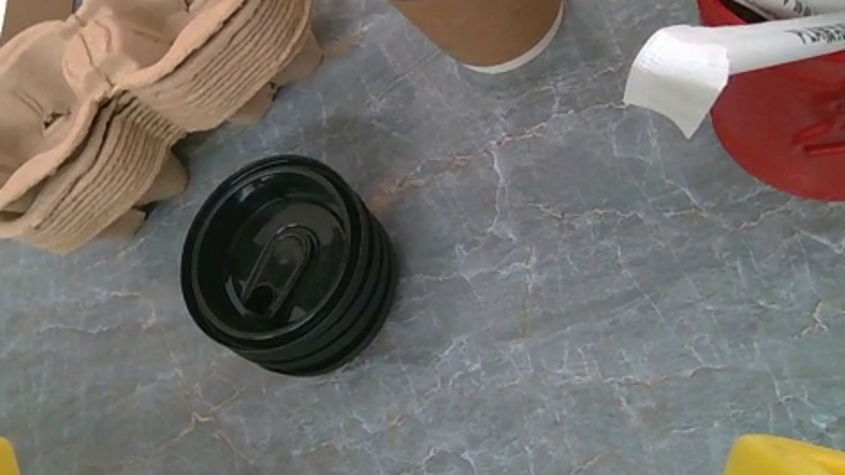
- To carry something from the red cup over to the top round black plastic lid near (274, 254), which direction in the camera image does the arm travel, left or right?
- Left.
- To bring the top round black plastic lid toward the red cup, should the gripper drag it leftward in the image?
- No.
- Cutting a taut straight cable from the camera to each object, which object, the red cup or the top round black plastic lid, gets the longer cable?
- The top round black plastic lid.
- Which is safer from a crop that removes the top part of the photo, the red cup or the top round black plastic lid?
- The top round black plastic lid.
